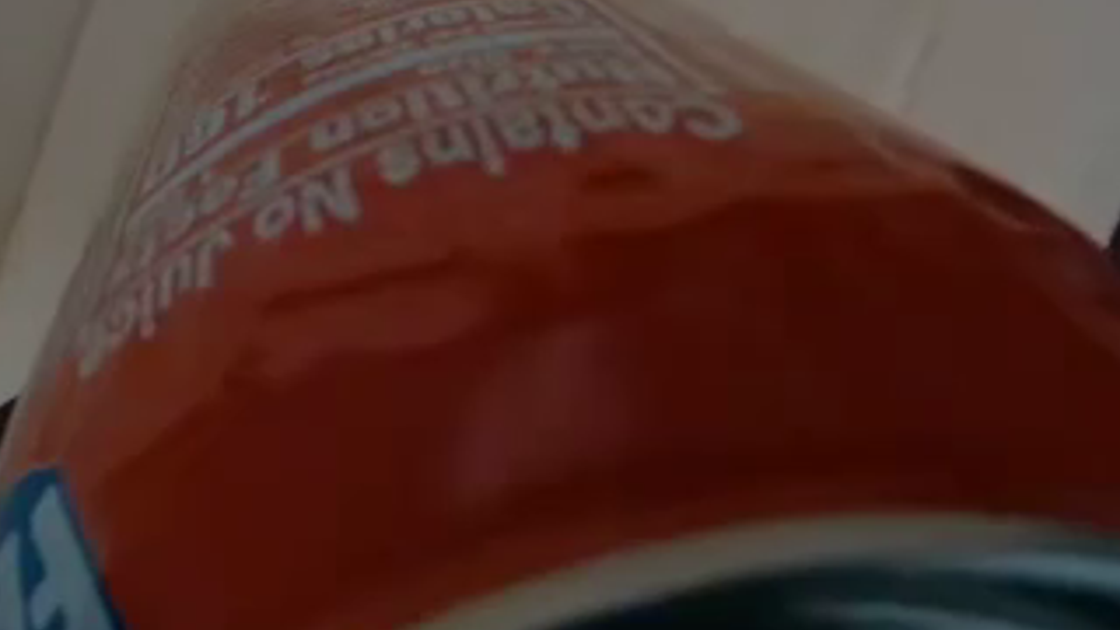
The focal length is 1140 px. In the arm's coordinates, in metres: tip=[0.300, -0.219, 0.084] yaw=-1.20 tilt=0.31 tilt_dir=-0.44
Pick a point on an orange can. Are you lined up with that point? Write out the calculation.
Orange can: pixel (603, 358)
Spot straight below the gripper: (503, 425)
Error right in the image ≈ -0.014 m (measured parallel to the ground, though from here the point appears right of the landing spot)
Error up in the image ≈ 0.022 m
Image right, in the arm's axes = (cos(yaw), sin(yaw)) = (cos(-1.20), sin(-1.20)) = (0.362, -0.932)
Image up, in the arm's axes = (-sin(yaw), cos(yaw)) = (0.932, 0.362)
Move = error right * image right + error up * image up = -0.014 * (0.362, -0.932) + 0.022 * (0.932, 0.362) = (0.015, 0.021) m
New position = tip + move = (0.300, -0.219) + (0.015, 0.021) = (0.315, -0.198) m
Distance to move = sqrt(0.015^2 + 0.021^2) = 0.026 m
Lined up (within 0.02 m)? 0.026 >= 0.02, so no
